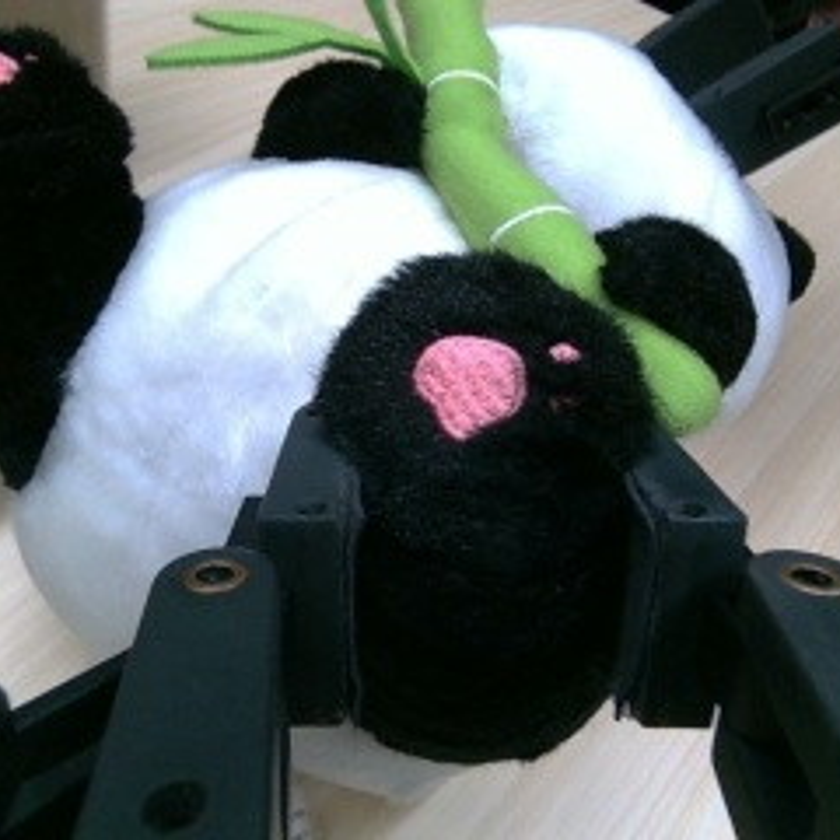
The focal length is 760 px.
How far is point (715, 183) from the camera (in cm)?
17.1
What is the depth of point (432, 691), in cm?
8.4
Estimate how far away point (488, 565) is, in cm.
8.0
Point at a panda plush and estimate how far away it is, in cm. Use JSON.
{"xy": [131, 323], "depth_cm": 14.0}
